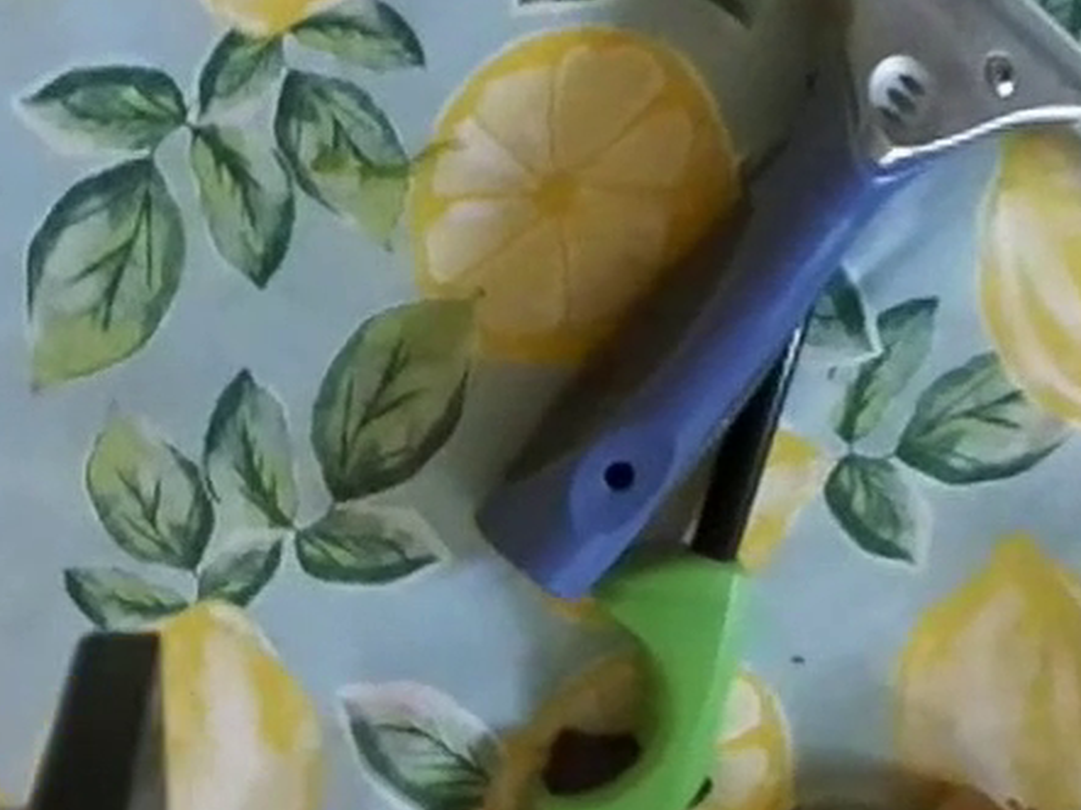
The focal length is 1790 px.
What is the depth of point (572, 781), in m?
0.434
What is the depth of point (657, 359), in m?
0.391
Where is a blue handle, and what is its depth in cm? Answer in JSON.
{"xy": [660, 391], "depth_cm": 39.0}
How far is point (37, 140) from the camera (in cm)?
38.7
